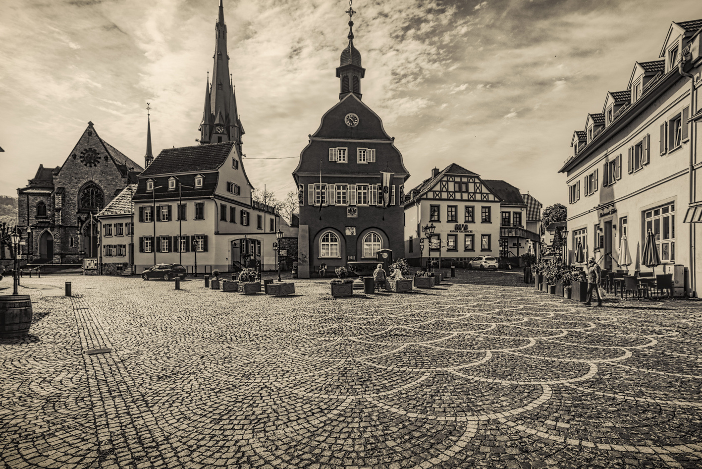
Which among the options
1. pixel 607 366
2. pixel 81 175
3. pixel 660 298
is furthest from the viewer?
pixel 81 175

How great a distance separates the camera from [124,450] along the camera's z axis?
405 centimetres

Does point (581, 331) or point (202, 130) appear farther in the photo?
point (202, 130)

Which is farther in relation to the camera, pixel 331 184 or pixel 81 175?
pixel 81 175

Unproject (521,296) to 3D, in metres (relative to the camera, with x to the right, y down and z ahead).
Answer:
(7.06, 2.55, 16.66)

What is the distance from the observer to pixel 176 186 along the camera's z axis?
4074 centimetres

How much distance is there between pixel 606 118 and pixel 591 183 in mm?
4089

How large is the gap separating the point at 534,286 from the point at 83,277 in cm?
3577

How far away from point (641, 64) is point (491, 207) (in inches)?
1117

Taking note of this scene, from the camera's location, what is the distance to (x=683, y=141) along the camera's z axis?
14528 millimetres

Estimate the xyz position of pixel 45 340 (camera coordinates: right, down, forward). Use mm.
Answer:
(-6913, 2394, 9292)

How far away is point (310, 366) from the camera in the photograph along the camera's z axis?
6.77 meters

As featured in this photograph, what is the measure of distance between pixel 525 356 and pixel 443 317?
4464mm

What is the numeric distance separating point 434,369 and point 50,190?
67.3m

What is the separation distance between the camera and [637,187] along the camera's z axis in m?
18.7

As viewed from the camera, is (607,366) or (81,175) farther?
(81,175)

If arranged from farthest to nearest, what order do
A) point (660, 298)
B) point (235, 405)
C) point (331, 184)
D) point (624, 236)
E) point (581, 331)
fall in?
point (331, 184) > point (624, 236) > point (660, 298) > point (581, 331) > point (235, 405)

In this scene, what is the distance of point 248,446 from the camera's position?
4055mm

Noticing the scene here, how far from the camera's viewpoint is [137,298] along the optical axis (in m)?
18.6

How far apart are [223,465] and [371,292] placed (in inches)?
574

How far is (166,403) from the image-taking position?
529 centimetres

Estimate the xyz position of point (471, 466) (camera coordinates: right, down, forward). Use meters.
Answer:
(1.06, 2.05, 3.57)

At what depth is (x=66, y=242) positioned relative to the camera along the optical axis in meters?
53.1
